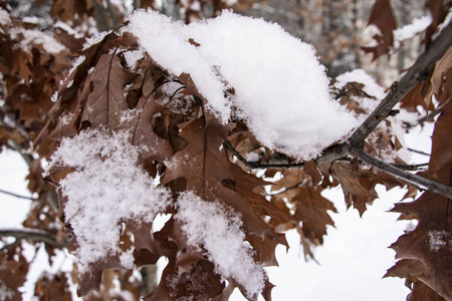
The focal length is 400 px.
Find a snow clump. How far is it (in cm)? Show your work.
Pixel: (253, 78)
Endpoints: (137, 12), (350, 132)
Apparent span = sqrt((350 - 137)**2 + (132 - 12)**2) = 244 px
Real span ~ 24.4 cm
Depth = focal length * real span / apparent span = 400 * 24.4 / 244 = 40.0 cm
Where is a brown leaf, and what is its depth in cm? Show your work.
Pixel: (213, 173)
Endpoints: (180, 132), (271, 236)
Apparent span = sqrt((271 - 180)**2 + (236 - 132)**2) = 138 px
Real span ~ 12.2 cm
Depth = focal length * real span / apparent span = 400 * 12.2 / 138 = 35.4 cm
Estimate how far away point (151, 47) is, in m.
0.371
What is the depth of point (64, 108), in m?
0.403
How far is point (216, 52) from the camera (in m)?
0.415
